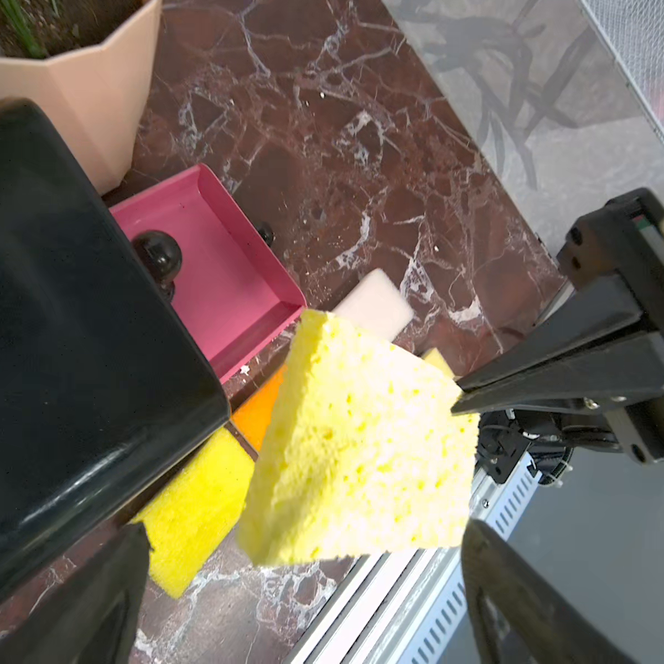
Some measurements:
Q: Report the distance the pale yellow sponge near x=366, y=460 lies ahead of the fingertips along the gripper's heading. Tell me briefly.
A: Something like 4.0 cm.
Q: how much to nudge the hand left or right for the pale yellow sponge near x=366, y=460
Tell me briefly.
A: 2.3 cm right.
